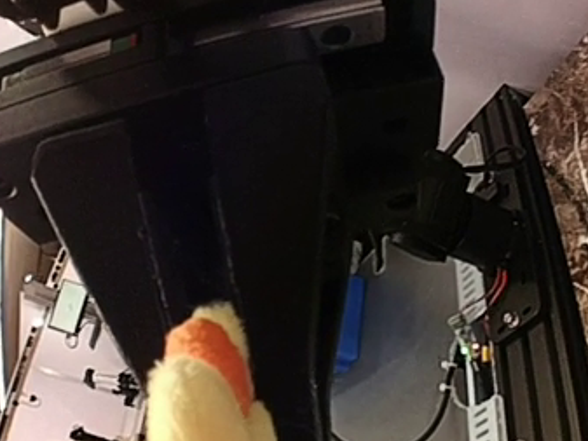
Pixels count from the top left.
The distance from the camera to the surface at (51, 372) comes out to 3507 millimeters.
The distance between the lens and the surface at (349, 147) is 126 millimeters.
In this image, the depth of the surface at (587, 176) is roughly 470 millimeters.
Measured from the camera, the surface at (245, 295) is 90 millimeters away.
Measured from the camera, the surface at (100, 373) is 3695 millimeters away.
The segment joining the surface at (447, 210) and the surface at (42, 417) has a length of 3420 millimeters.
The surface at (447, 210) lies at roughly 479 millimeters from the camera.
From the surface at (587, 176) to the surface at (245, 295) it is 462 millimeters.
